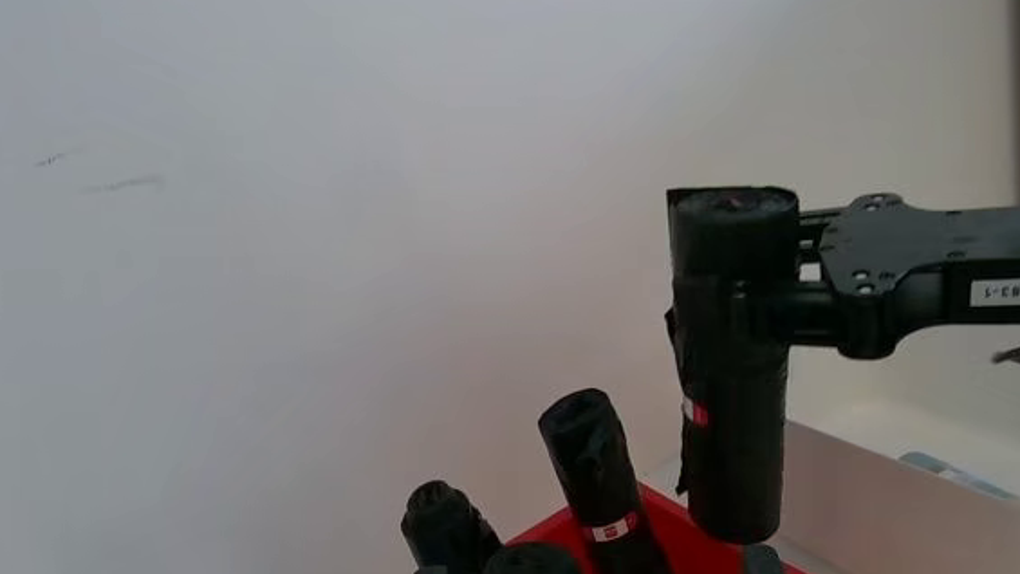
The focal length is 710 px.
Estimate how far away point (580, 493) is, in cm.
40.5
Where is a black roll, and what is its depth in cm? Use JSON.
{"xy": [582, 428], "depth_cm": 39.5}
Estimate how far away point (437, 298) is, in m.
0.519
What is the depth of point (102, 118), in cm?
40.5
